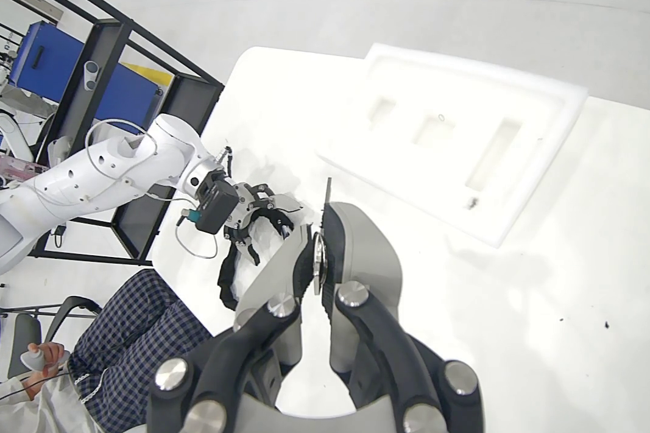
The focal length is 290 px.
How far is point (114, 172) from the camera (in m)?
0.43
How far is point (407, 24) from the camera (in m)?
1.14
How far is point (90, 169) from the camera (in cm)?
42.3
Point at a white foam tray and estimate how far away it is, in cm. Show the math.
Pixel: (461, 138)
Edge pixels: (410, 203), (483, 62)
Size in the image = sqrt((483 - 410)^2 + (203 - 62)^2) = 159 px
Real size ≈ 21.1 cm
Distance = focal length * real size / size in the image = 290 * 21.1 / 159 = 38.5 cm
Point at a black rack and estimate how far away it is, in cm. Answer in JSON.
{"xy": [190, 98], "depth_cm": 114.9}
